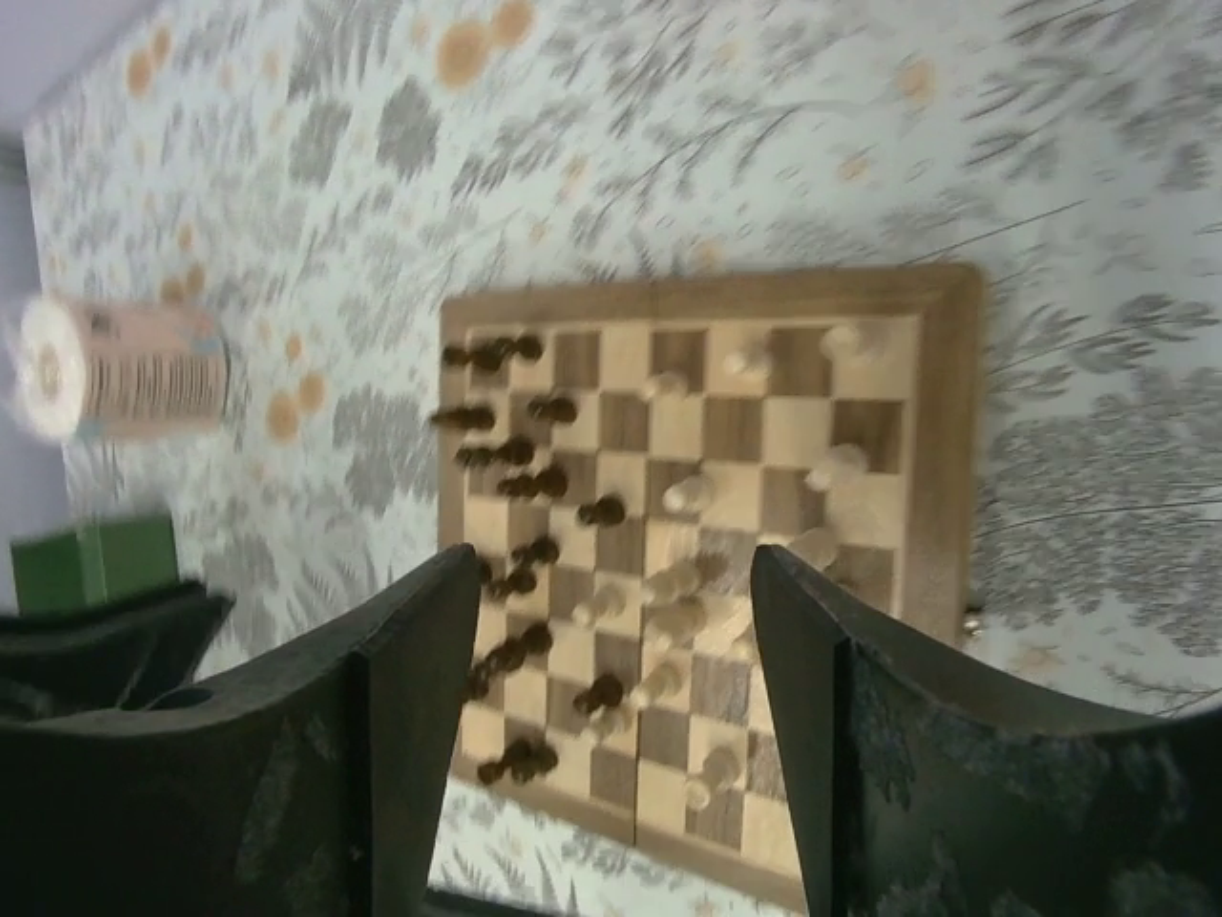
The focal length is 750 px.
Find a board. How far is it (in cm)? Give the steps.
Location: (749, 430)
Edges: (703, 874), (712, 280)
Size in pixels = sqrt((712 - 703)^2 + (874 - 280)^2) = 594 px
Physical size: about 28.4 cm
Depth = focal length * physical size / size in pixels = 750 * 28.4 / 594 = 35.9 cm
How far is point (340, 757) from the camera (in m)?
0.08
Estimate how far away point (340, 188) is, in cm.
51.1
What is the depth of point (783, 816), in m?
0.34
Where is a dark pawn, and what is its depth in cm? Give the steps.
Location: (608, 511)
Edges: (576, 517), (623, 508)
Size in pixels = sqrt((623 - 576)^2 + (517 - 508)^2) = 48 px
Physical size: about 2.5 cm
Depth = focal length * physical size / size in pixels = 750 * 2.5 / 48 = 39.1 cm
